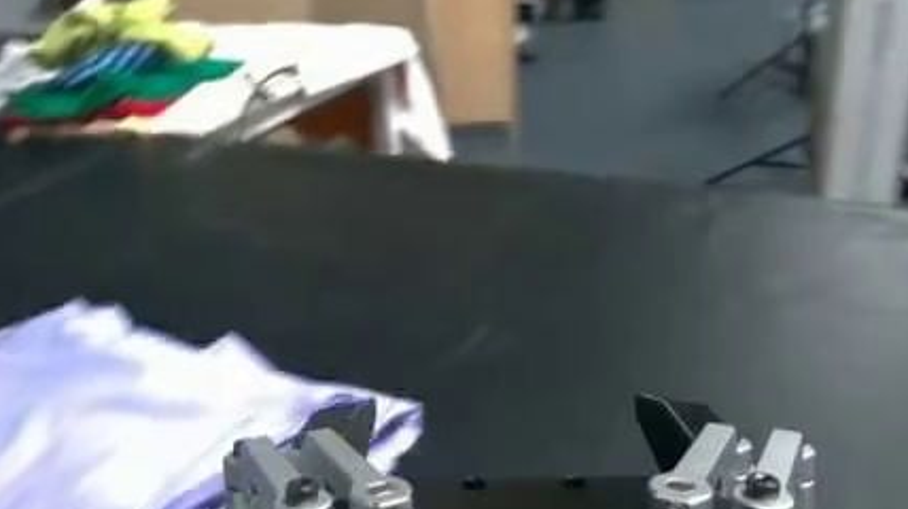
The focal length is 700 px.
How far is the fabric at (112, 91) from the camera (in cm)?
93.6
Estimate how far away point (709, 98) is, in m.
3.19
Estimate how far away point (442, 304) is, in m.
0.48
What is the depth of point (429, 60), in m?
2.33
